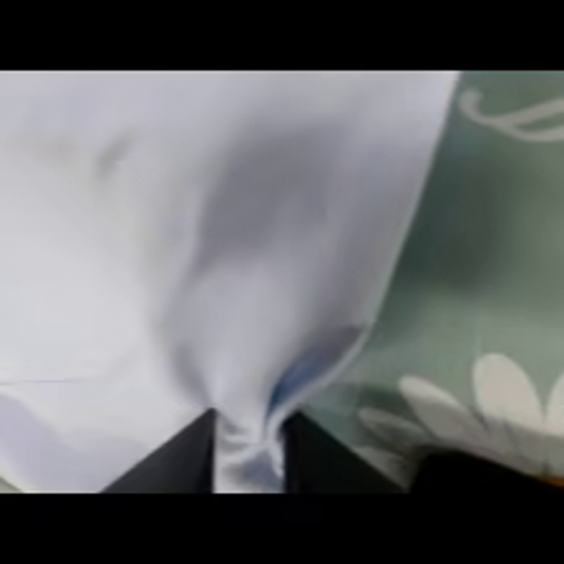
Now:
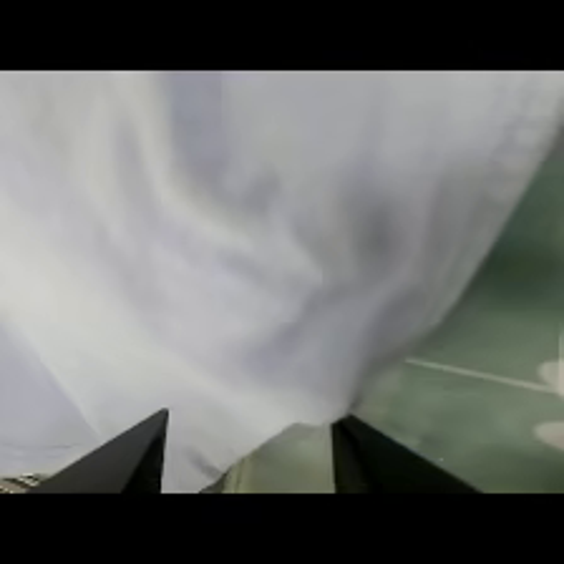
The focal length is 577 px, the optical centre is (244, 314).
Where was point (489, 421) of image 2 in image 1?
hidden
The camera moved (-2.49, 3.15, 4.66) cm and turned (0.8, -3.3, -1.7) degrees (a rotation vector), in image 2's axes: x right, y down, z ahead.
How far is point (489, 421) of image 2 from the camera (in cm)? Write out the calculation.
Match in image 1: hidden, so can't triangulate
Depth by eye ~ 15.7 cm
